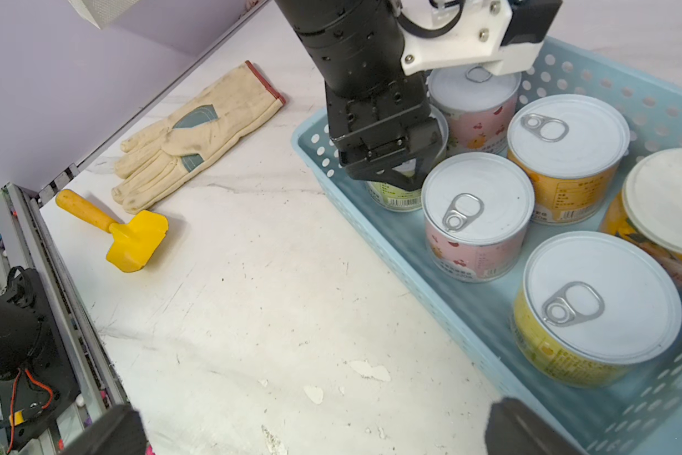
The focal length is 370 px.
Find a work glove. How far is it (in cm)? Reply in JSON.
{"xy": [178, 144], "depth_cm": 49.1}
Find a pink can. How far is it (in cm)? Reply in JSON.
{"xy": [478, 198], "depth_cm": 27.1}
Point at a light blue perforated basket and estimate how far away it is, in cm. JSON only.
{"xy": [667, 413], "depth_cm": 17.1}
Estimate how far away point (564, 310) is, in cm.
21.8
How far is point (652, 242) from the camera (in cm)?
22.4
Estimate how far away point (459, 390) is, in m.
0.268
